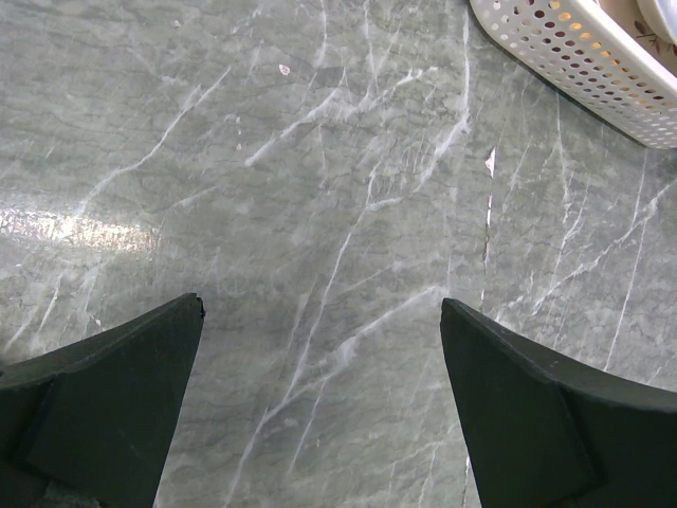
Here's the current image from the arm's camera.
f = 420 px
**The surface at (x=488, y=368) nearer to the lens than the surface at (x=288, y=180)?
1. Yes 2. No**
1

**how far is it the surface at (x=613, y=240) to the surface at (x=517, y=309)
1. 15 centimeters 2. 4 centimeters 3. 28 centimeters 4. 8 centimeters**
1

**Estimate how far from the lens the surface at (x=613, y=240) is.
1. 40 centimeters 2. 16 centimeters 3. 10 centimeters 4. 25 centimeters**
1

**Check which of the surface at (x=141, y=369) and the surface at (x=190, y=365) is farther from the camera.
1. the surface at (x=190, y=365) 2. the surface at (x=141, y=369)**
1

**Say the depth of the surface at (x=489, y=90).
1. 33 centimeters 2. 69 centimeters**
1

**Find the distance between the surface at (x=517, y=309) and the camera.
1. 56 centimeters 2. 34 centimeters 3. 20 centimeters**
2

